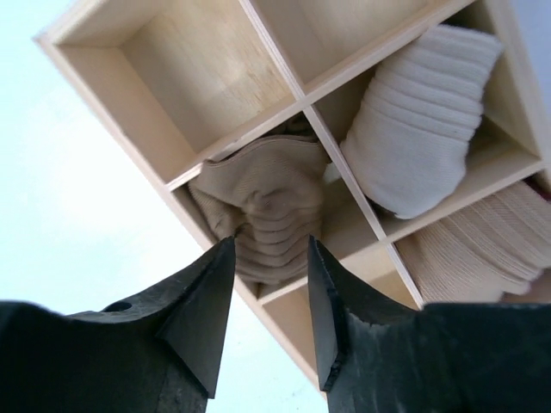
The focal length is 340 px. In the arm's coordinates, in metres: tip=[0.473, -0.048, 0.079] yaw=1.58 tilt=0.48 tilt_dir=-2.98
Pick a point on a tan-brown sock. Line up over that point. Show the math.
Tan-brown sock: at (258, 201)
Going straight down, the gripper lands at: (273, 232)
Offset right in the image ≈ -0.007 m
Offset up in the image ≈ 0.015 m
Image right, in the arm's axes = (cos(yaw), sin(yaw)) = (cos(1.58), sin(1.58)) = (-0.009, 1.000)
Image up, in the arm's axes = (-sin(yaw), cos(yaw)) = (-1.000, -0.009)
Move = offset right · image right + offset up · image up = -0.007 · (-0.009, 1.000) + 0.015 · (-1.000, -0.009) = (-0.015, -0.007) m
Goal = tip + move = (0.473, -0.048) + (-0.015, -0.007) = (0.458, -0.055) m
Distance to move = √((-0.015)² + (-0.007)²) = 0.017 m
Lined up to begin with (within 0.02 m)? 0.017 < 0.02, so yes
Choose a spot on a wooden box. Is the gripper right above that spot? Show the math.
Wooden box: at (104, 95)
Going straight down, the gripper lands at: (273, 232)
Offset right in the image ≈ -0.073 m
Offset up in the image ≈ 0.062 m
Image right, in the arm's axes = (cos(yaw), sin(yaw)) = (cos(1.58), sin(1.58)) = (-0.009, 1.000)
Image up, in the arm's axes = (-sin(yaw), cos(yaw)) = (-1.000, -0.009)
Move = offset right · image right + offset up · image up = -0.073 · (-0.009, 1.000) + 0.062 · (-1.000, -0.009) = (-0.061, -0.074) m
Goal = tip + move = (0.473, -0.048) + (-0.061, -0.074) = (0.412, -0.122) m
Distance to move = √((-0.061)² + (-0.074)²) = 0.096 m
Lined up (within 0.02 m)? 0.096 ≥ 0.02, so no
